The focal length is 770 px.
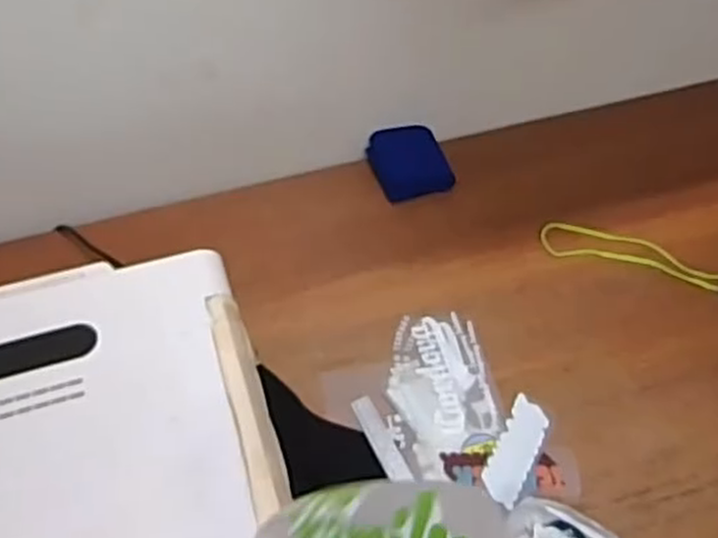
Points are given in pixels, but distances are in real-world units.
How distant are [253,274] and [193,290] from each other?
0.25 meters

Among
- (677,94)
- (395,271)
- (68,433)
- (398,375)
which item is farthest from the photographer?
(677,94)

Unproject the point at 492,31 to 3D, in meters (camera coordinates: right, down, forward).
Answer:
(0.205, -0.364, 1.170)

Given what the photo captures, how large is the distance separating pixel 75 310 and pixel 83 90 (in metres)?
0.35

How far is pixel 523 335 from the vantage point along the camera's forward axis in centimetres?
102.6

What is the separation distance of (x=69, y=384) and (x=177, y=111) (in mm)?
464

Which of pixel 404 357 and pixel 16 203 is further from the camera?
pixel 16 203

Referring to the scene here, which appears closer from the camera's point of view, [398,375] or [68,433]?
[68,433]

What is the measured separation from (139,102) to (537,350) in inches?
25.20

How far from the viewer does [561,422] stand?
37.16 inches

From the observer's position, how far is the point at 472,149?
48.47 inches

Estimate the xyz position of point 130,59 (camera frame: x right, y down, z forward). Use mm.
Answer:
(-301, -276, 1018)

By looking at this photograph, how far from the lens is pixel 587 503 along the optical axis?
885 millimetres

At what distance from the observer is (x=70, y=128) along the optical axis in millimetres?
1057

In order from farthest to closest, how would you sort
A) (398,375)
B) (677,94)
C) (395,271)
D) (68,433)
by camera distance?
(677,94)
(395,271)
(398,375)
(68,433)

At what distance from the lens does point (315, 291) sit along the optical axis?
1.08 m

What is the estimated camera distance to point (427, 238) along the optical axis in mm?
1129

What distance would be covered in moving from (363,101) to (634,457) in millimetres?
641

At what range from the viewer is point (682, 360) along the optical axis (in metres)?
1.00

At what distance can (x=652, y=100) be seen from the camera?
1.31m

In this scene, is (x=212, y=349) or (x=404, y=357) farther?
(x=404, y=357)

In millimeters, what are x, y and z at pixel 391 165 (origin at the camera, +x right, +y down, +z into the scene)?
(50, -159, 1171)

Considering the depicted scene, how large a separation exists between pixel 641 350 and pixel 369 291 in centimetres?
37.6
